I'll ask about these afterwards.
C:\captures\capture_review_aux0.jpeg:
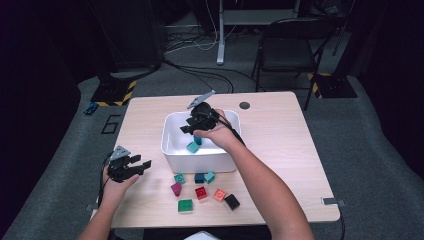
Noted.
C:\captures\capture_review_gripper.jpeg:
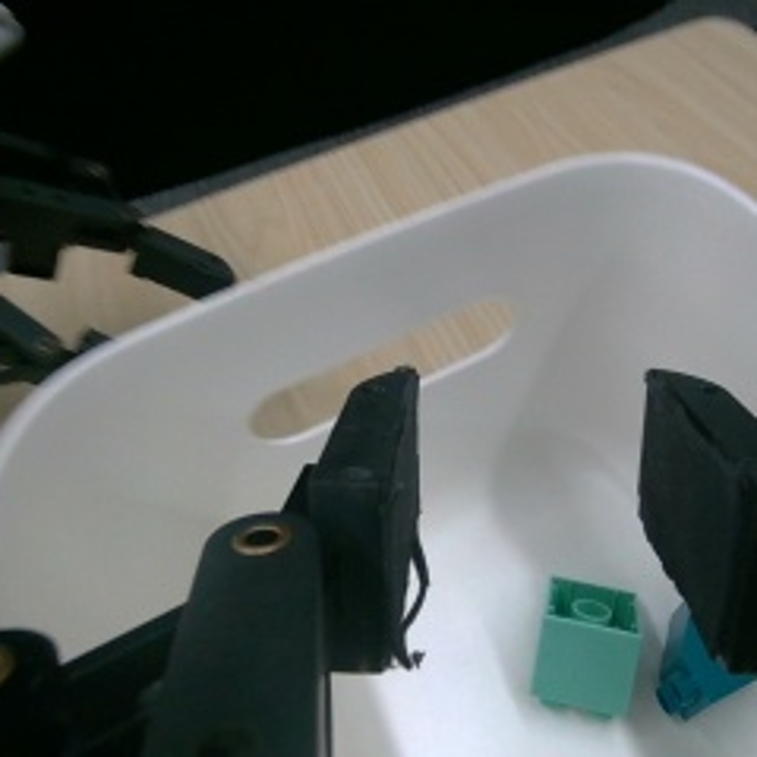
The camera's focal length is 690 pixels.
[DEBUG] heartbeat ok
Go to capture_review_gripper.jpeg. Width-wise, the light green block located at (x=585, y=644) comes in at 3.1 cm.
